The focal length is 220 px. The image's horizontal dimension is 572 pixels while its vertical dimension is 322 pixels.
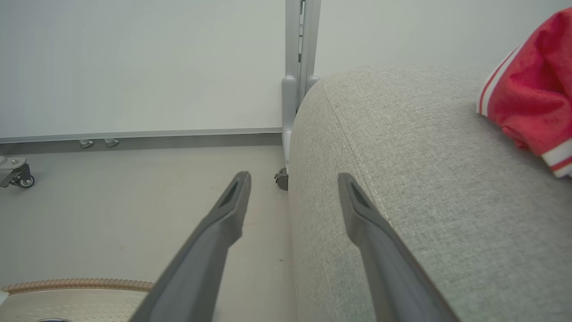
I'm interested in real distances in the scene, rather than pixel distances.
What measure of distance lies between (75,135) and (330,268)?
84.6 cm

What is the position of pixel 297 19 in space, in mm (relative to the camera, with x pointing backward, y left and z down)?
(-504, -31, -327)

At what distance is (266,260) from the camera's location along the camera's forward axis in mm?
442

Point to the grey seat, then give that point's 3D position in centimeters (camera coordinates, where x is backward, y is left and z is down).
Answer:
[402, 179], at (-15.1, -8.1, 1.3)

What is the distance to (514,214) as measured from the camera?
113mm

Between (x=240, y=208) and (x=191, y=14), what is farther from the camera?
(x=191, y=14)

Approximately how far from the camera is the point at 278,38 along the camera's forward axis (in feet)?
1.72

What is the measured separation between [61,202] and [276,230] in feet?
1.86

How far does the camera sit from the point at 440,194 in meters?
0.13

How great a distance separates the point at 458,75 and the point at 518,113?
0.440ft

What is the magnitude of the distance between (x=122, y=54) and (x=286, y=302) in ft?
2.16

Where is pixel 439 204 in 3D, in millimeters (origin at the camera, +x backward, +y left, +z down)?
(-130, -93, 26)

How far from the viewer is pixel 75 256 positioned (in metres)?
0.45

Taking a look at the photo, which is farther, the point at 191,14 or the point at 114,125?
the point at 114,125

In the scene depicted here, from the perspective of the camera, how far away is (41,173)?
2.073 ft

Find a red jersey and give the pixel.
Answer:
(532, 84)

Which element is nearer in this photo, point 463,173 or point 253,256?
point 463,173

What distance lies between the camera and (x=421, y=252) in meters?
0.12

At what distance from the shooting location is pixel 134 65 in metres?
0.54

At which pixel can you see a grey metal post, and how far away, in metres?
(293,67), 0.571 metres
